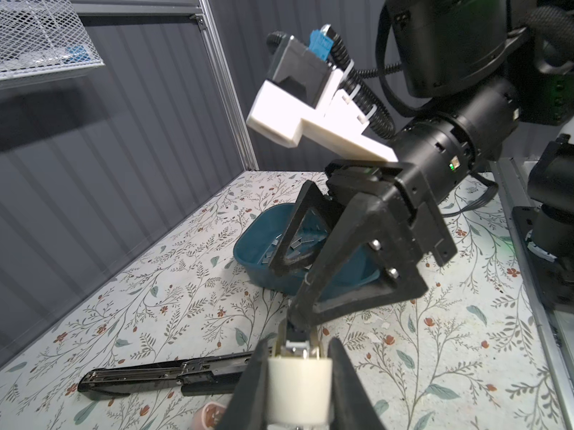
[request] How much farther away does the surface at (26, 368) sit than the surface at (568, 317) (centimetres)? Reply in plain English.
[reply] Relative to the surface at (568, 317), the surface at (26, 368) is further back by 13.8 centimetres.
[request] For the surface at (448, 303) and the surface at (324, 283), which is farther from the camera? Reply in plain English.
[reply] Depth comparison of the surface at (448, 303) and the surface at (324, 283): the farther is the surface at (448, 303).
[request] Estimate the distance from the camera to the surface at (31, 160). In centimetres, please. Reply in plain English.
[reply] Along the camera's viewing axis, the surface at (31, 160) is 45.2 centimetres out.
